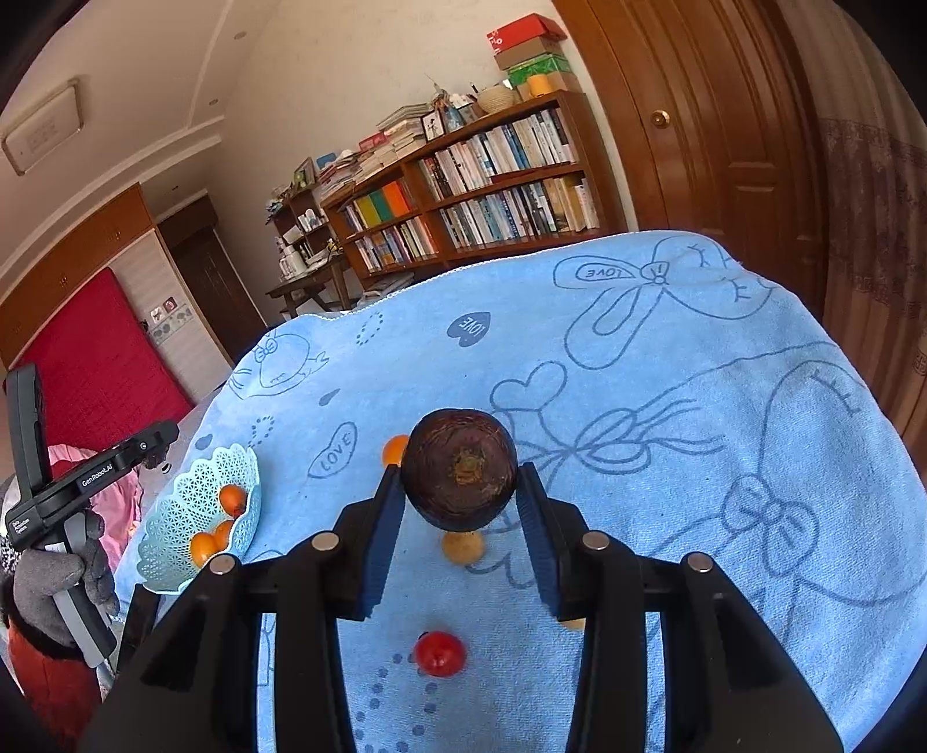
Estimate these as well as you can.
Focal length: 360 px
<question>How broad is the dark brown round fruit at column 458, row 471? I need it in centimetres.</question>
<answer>3.8cm</answer>
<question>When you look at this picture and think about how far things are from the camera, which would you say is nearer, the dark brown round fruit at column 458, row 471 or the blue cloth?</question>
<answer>The dark brown round fruit</answer>
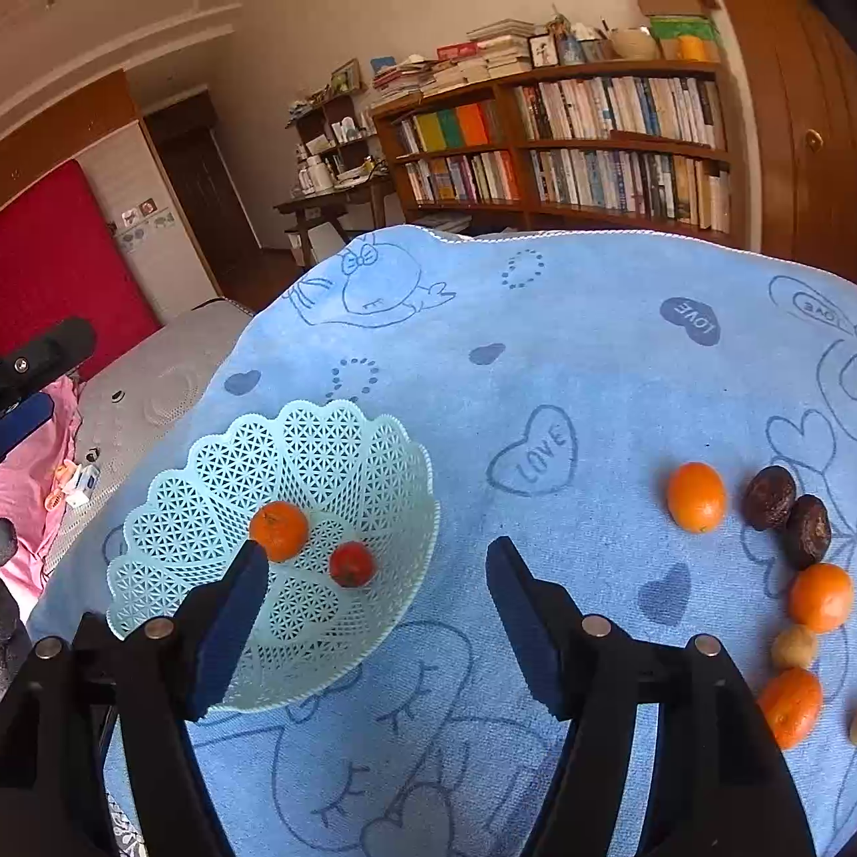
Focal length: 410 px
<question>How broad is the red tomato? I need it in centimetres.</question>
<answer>2.6cm</answer>
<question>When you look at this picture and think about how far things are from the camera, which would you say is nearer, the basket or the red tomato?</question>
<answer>The red tomato</answer>
